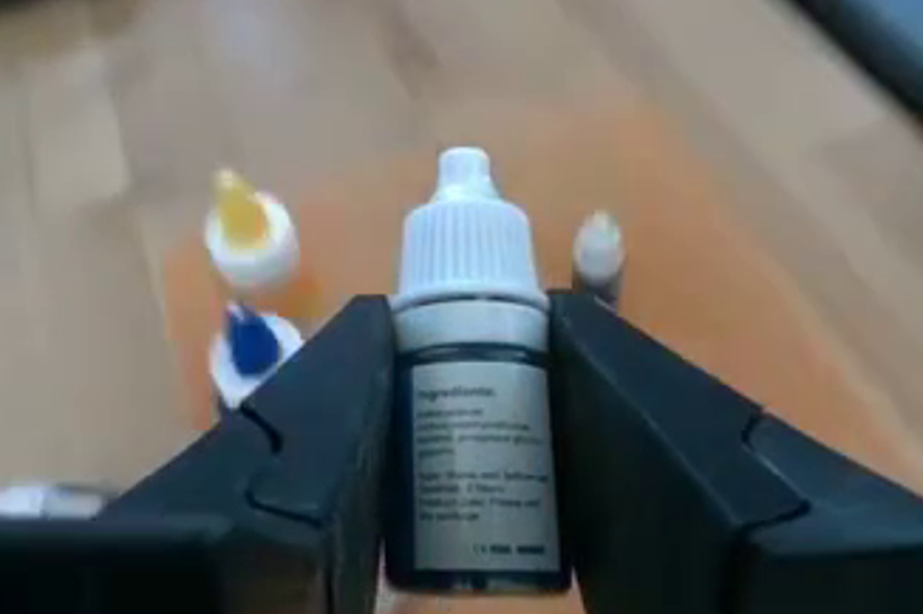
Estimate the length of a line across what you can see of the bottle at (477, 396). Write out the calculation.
Actual size ≈ 5.0 cm
Edges: (477, 151), (477, 589)
Size in pixels = 589 − 151 = 438 px
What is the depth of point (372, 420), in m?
0.079
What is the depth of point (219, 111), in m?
0.455
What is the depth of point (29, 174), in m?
0.445
